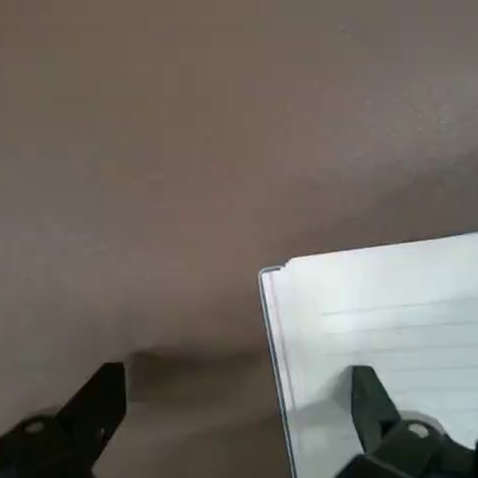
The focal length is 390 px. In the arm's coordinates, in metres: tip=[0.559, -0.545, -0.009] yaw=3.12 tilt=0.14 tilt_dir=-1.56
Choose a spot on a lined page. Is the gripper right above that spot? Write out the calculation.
Lined page: pixel (438, 319)
Where the gripper would land: (240, 369)
Offset right in the picture ≈ 0.075 m
Offset up in the picture ≈ 0.023 m
Picture right, in the arm's axes = (cos(yaw), sin(yaw)) = (cos(3.12), sin(3.12)) = (-1.000, 0.022)
Picture up, in the arm's axes = (-sin(yaw), cos(yaw)) = (-0.022, -1.000)
Move = offset right × picture right + offset up × picture up = 0.075 × (-1.000, 0.022) + 0.023 × (-0.022, -1.000) = (-0.076, -0.021) m
New position = tip + move = (0.559, -0.545) + (-0.076, -0.021) = (0.483, -0.566) m
Length of the move = √((-0.076)² + (-0.021)²) = 0.079 m
Lined up (within 0.02 m)? 0.079 ≥ 0.02, so no
